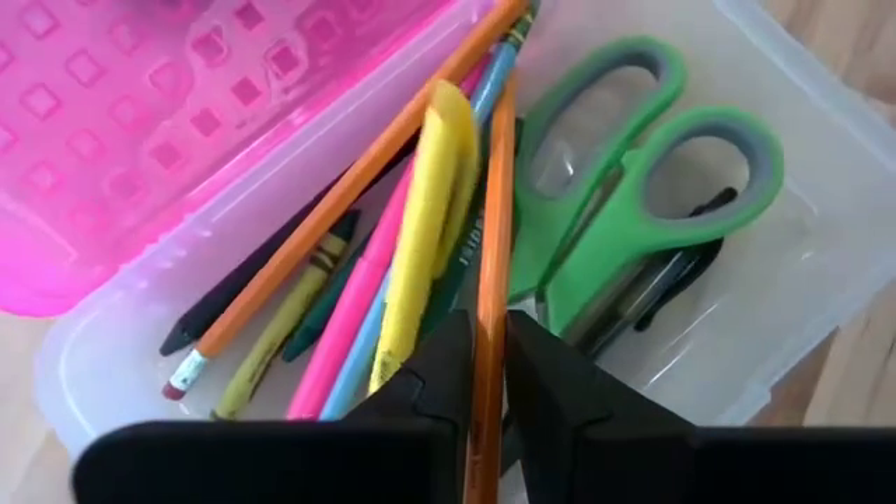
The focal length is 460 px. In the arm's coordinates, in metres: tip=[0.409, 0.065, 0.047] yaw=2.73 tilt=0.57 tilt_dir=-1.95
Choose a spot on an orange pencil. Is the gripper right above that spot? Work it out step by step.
Orange pencil: at (493, 252)
Spot straight below the gripper: (493, 334)
Offset right in the picture ≈ 0.001 m
Offset up in the picture ≈ 0.019 m
Picture right, in the arm's axes = (cos(yaw), sin(yaw)) = (cos(2.73), sin(2.73)) = (-0.916, 0.400)
Picture up, in the arm's axes = (-sin(yaw), cos(yaw)) = (-0.400, -0.916)
Move = offset right * picture right + offset up * picture up = 0.001 * (-0.916, 0.400) + 0.019 * (-0.400, -0.916) = (-0.009, -0.017) m
Target = tip + move = (0.409, 0.065) + (-0.009, -0.017) = (0.400, 0.048) m
Distance to move = sqrt((-0.009)^2 + (-0.017)^2) = 0.019 m
Lined up (within 0.02 m)? 0.019 < 0.02, so yes
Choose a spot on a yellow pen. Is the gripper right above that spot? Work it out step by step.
Yellow pen: at (426, 210)
Spot straight below the gripper: (493, 334)
Offset right in the picture ≈ -0.016 m
Offset up in the picture ≈ 0.028 m
Picture right, in the arm's axes = (cos(yaw), sin(yaw)) = (cos(2.73), sin(2.73)) = (-0.916, 0.400)
Picture up, in the arm's axes = (-sin(yaw), cos(yaw)) = (-0.400, -0.916)
Move = offset right * picture right + offset up * picture up = -0.016 * (-0.916, 0.400) + 0.028 * (-0.400, -0.916) = (0.003, -0.032) m
Target = tip + move = (0.409, 0.065) + (0.003, -0.032) = (0.412, 0.033) m
Distance to move = sqrt(0.003^2 + (-0.032)^2) = 0.032 m
Lined up (within 0.02 m)? 0.032 >= 0.02, so no
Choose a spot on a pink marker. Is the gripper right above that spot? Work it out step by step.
Pink marker: at (367, 280)
Spot straight below the gripper: (493, 334)
Offset right in the picture ≈ -0.033 m
Offset up in the picture ≈ 0.015 m
Picture right, in the arm's axes = (cos(yaw), sin(yaw)) = (cos(2.73), sin(2.73)) = (-0.916, 0.400)
Picture up, in the arm's axes = (-sin(yaw), cos(yaw)) = (-0.400, -0.916)
Move = offset right * picture right + offset up * picture up = -0.033 * (-0.916, 0.400) + 0.015 * (-0.400, -0.916) = (0.024, -0.027) m
Target = tip + move = (0.409, 0.065) + (0.024, -0.027) = (0.433, 0.038) m
Distance to move = sqrt(0.024^2 + (-0.027)^2) = 0.036 m
Lined up (within 0.02 m)? 0.036 >= 0.02, so no
